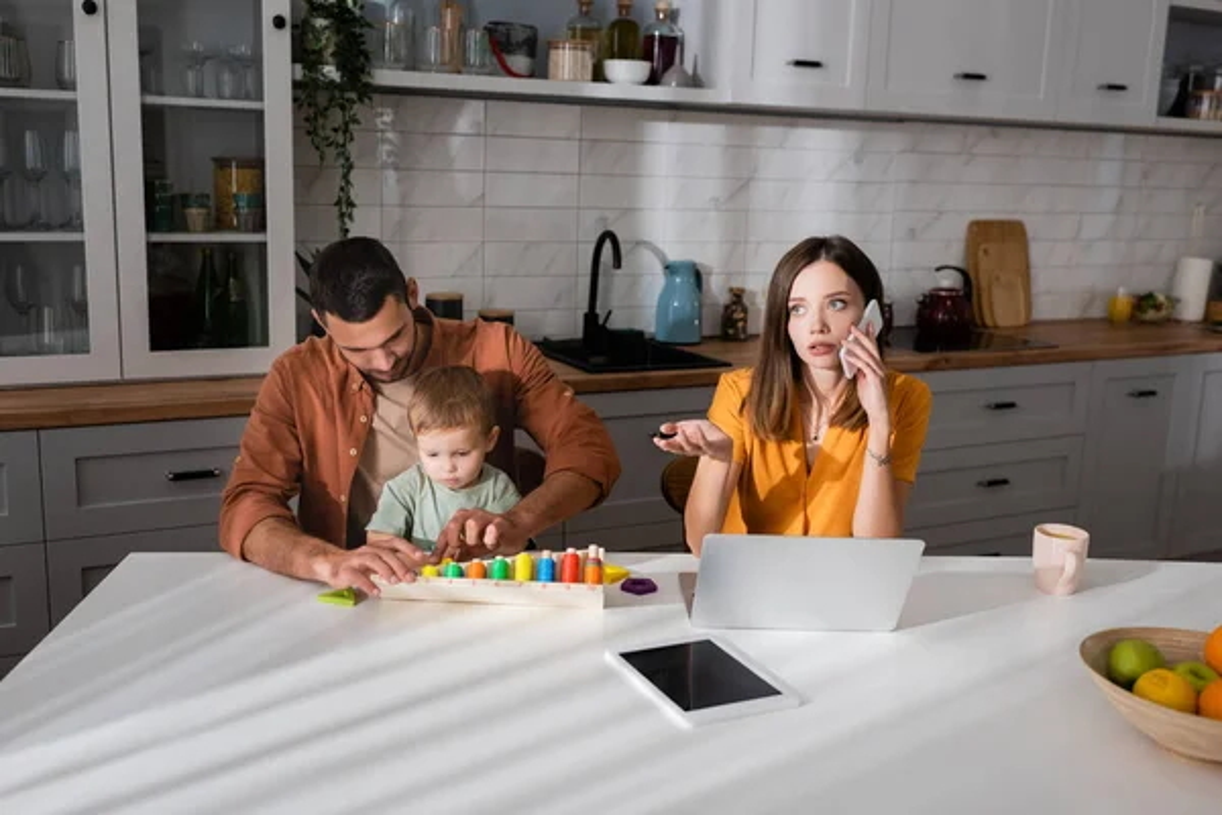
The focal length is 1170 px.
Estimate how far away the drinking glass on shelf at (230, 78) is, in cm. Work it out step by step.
Endpoints: (232, 51), (232, 99)
Actual size ~ 11.3 cm
Apparent size = 99 - 51 = 48 px
Depth = focal length * actual size / apparent size = 1170 * 11.3 / 48 = 275.4 cm
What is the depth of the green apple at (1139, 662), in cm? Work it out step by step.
Endpoints: (1108, 676), (1154, 645)
Actual size ~ 6.2 cm
Apparent size = sqrt((1154 - 1108)**2 + (676 - 645)**2) = 55 px
Depth = focal length * actual size / apparent size = 1170 * 6.2 / 55 = 131.9 cm
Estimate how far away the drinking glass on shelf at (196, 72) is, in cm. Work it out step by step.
Endpoints: (197, 40), (198, 97)
Actual size ~ 13.3 cm
Apparent size = sqrt((198 - 197)**2 + (97 - 40)**2) = 57 px
Depth = focal length * actual size / apparent size = 1170 * 13.3 / 57 = 273.0 cm
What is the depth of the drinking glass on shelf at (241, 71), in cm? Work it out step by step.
Endpoints: (242, 43), (243, 99)
Actual size ~ 13.4 cm
Apparent size = sqrt((243 - 242)**2 + (99 - 43)**2) = 56 px
Depth = focal length * actual size / apparent size = 1170 * 13.4 / 56 = 280.0 cm
